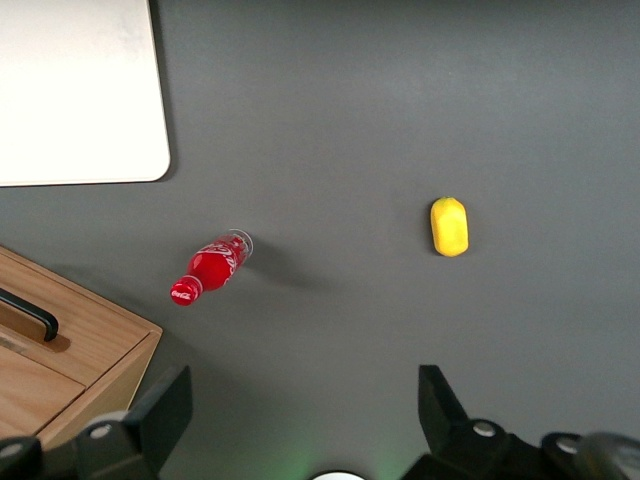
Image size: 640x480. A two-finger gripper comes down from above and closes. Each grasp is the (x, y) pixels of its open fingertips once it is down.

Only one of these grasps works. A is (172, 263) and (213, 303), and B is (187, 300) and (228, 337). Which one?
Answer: A

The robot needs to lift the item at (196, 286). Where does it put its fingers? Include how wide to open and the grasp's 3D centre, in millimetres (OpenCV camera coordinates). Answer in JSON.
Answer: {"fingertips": [[177, 268], [209, 299]], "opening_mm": 50, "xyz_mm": [-147, 48, 432]}

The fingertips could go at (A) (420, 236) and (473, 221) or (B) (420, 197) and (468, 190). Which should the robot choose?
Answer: A

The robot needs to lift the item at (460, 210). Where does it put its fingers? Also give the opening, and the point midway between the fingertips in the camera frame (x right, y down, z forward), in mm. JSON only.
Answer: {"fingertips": [[423, 228], [468, 221]], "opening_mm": 61, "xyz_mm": [168, -21, 532]}

